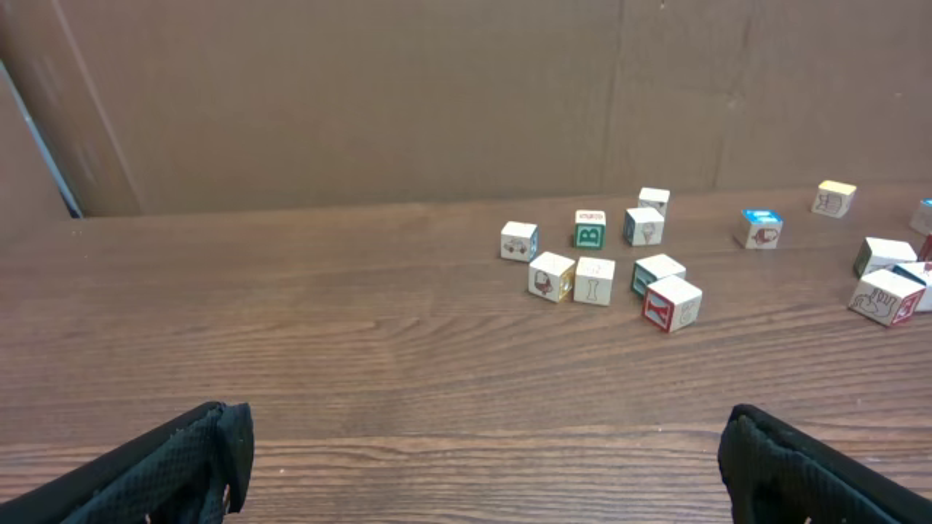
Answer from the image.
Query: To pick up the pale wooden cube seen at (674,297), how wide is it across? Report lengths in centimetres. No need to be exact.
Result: about 4 cm
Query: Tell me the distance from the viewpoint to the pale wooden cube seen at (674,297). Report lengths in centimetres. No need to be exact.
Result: about 36 cm
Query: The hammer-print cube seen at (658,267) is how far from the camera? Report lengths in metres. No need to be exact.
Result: about 0.40 m
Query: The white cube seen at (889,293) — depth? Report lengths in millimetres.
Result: about 353 mm
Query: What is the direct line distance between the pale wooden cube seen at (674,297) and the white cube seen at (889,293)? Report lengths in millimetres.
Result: about 160 mm
